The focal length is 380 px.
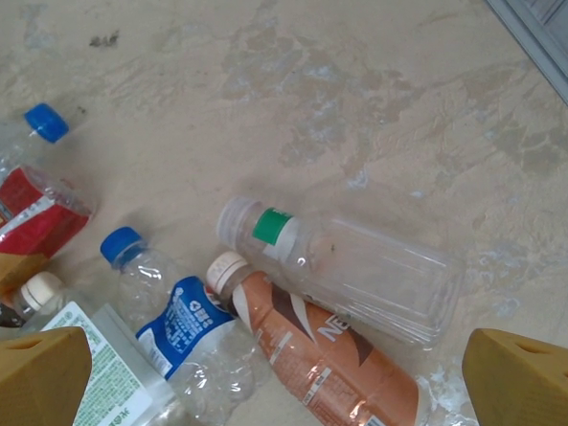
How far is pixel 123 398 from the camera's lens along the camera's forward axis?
0.801ft

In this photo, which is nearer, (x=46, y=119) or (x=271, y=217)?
(x=271, y=217)

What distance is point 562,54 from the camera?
0.357 metres

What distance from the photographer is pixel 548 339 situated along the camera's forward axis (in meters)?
0.268

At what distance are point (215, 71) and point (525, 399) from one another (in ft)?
1.082

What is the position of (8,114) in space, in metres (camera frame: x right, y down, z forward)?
(-0.264, -0.095, 0.350)

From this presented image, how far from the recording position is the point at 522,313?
0.273m

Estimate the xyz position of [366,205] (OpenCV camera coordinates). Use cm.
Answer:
(6.5, -0.6, 30.0)

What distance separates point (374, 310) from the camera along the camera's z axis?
22.4cm

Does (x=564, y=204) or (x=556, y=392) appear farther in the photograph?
(x=564, y=204)

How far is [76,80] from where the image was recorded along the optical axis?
0.351 metres

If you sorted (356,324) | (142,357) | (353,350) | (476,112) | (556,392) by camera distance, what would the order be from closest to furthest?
(556,392)
(353,350)
(142,357)
(356,324)
(476,112)

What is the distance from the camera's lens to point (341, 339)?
23.2 centimetres

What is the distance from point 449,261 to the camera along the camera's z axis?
226 millimetres

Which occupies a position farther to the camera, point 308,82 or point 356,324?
point 308,82

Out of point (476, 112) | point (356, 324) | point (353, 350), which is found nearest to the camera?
point (353, 350)

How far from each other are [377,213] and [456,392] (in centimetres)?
13.8

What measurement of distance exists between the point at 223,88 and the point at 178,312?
19.7 centimetres

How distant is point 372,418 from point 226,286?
0.122m

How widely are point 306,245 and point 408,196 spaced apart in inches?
4.15

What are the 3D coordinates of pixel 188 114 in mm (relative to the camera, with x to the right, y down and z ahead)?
(-85, -88, 332)

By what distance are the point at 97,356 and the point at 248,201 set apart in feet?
0.489

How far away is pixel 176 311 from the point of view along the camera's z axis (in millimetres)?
250
